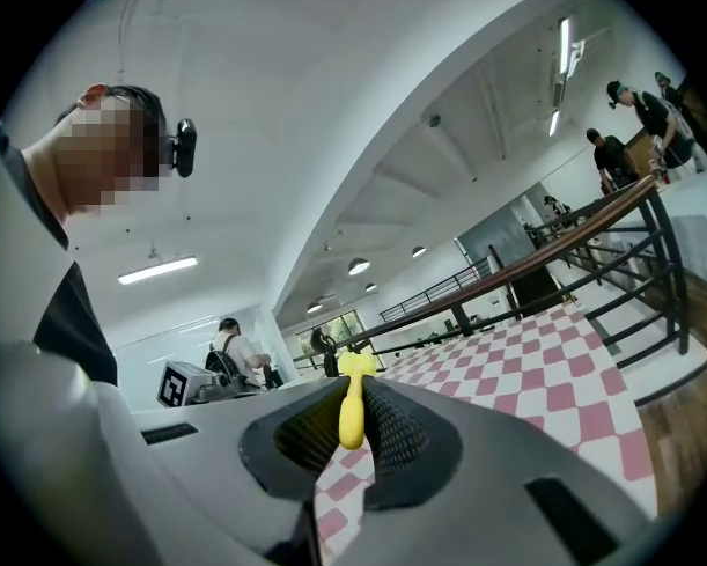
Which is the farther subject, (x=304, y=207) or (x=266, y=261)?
(x=266, y=261)

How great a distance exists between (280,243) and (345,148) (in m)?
1.734

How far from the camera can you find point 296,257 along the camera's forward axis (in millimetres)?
2156

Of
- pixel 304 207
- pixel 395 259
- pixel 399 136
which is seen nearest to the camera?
pixel 399 136

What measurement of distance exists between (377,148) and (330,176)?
492mm

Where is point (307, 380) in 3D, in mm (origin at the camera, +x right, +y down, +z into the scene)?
(-530, 1100, 1791)

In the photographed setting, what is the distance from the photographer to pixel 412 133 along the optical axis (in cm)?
262.8

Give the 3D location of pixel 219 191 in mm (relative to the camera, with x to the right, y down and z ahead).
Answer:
(-2025, -1393, 2110)

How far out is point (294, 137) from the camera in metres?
1.710

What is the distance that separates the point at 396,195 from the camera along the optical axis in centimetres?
422.3

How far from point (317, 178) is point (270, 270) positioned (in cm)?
217.7

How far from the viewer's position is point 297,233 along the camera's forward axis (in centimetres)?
203.8

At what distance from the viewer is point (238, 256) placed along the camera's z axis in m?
3.426

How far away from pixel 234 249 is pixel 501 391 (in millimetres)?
4226

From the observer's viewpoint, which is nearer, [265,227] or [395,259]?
[265,227]

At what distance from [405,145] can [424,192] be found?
202.5 cm

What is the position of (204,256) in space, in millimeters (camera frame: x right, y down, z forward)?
(-2946, -547, 2844)

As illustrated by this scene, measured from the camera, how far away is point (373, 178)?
11.163ft

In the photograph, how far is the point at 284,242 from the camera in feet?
7.919

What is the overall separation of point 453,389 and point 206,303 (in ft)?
12.817

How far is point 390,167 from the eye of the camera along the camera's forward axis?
3305 millimetres

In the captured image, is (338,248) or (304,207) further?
(338,248)

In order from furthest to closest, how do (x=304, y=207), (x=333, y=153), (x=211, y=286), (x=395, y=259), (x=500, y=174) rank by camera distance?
(x=395, y=259)
(x=500, y=174)
(x=211, y=286)
(x=304, y=207)
(x=333, y=153)
